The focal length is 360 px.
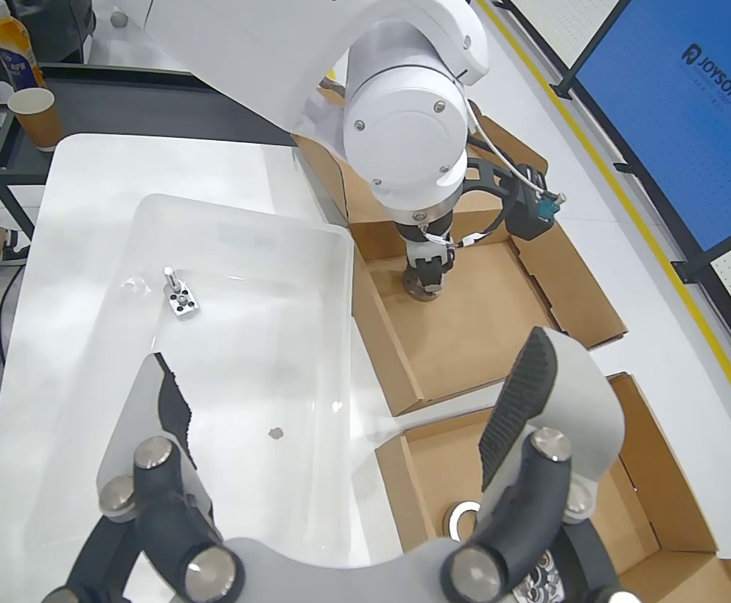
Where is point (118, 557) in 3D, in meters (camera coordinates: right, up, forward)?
(-0.051, -0.053, 0.068)

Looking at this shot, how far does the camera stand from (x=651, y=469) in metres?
0.388

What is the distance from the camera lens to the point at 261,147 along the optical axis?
49.1 cm

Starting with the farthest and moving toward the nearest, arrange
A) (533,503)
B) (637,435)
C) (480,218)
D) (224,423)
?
(480,218) > (637,435) > (224,423) > (533,503)

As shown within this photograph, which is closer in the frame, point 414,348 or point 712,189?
point 414,348

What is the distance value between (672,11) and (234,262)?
211.0 cm

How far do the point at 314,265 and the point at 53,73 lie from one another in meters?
0.779

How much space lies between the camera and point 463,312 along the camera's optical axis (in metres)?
0.480

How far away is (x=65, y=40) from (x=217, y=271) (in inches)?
48.20

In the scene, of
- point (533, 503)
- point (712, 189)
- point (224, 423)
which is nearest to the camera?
point (533, 503)

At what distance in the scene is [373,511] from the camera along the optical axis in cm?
32.8

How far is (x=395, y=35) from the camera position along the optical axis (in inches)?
8.18

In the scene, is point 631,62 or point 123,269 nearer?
point 123,269

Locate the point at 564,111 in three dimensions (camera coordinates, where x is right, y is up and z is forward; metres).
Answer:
(0.926, 0.879, 1.633)

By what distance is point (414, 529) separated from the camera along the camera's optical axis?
29.5cm

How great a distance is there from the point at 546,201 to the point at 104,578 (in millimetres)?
374

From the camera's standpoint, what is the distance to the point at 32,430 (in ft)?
0.916

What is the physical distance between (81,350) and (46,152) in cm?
55.5

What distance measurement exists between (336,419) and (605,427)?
289 millimetres

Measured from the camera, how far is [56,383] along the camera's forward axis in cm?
30.0

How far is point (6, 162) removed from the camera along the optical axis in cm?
59.6

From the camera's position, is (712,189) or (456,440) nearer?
(456,440)

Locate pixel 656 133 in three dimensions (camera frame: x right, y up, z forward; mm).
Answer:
(1235, 713, 1456)
